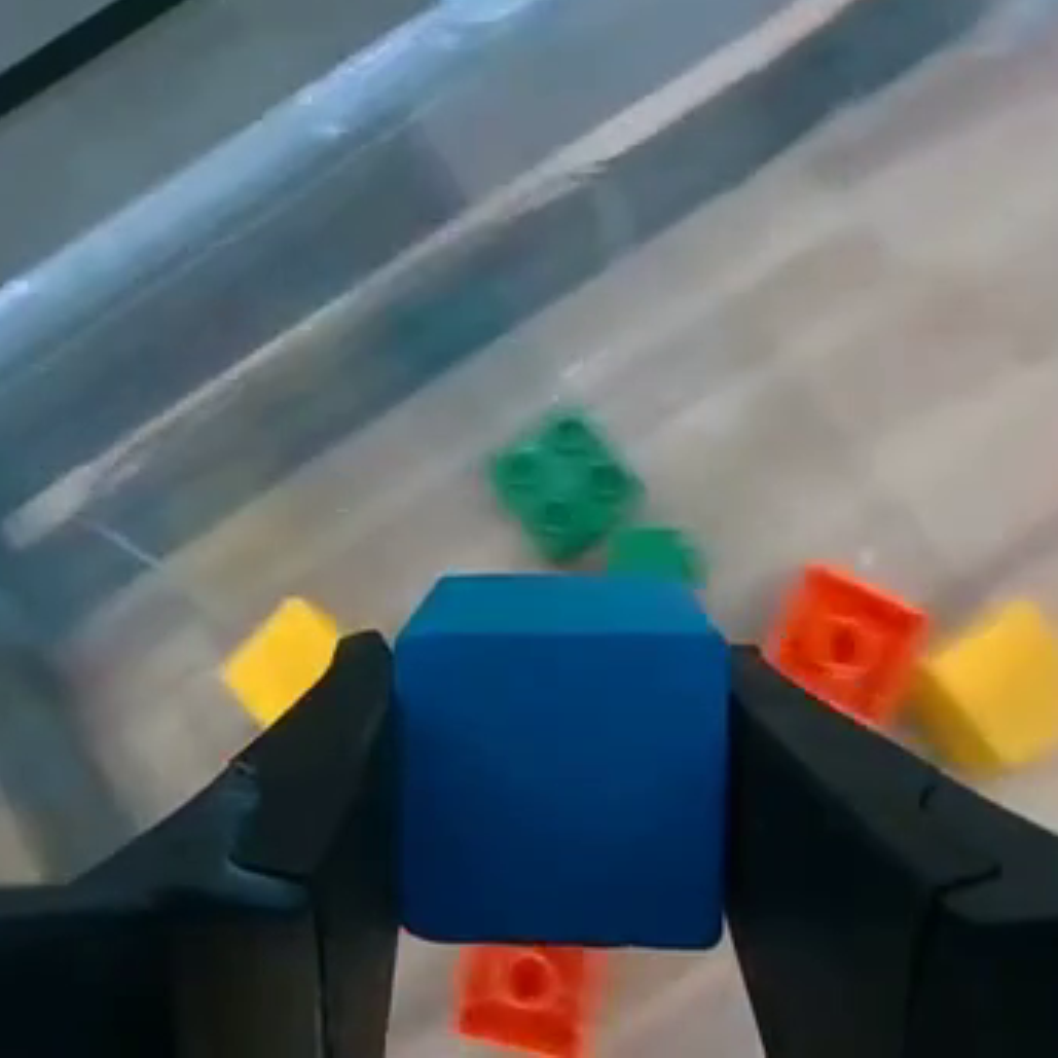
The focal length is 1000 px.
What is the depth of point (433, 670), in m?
0.089
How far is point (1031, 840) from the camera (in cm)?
6.4
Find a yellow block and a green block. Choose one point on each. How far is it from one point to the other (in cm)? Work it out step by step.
Yellow block: pixel (285, 655), depth: about 26.2 cm
Green block: pixel (566, 485), depth: about 27.7 cm
Gap across the image: about 8.7 cm
Depth gap = 27.7 - 26.2 = 1.5 cm
Distance = sqrt(gap across the image^2 + depth gap^2) = sqrt(8.7^2 + 1.5^2) = 8.8 cm
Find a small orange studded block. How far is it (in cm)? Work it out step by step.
Pixel: (852, 630)
Edges: (783, 611), (910, 675)
Size in the image = sqrt((910 - 783)^2 + (675 - 611)^2) = 142 px
Physical size: about 3.3 cm
Distance = focal length * physical size / size in the image = 1000 * 3.3 / 142 = 23.2 cm
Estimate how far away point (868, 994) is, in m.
0.067
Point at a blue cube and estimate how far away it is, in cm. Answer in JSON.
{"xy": [559, 683], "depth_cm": 8.9}
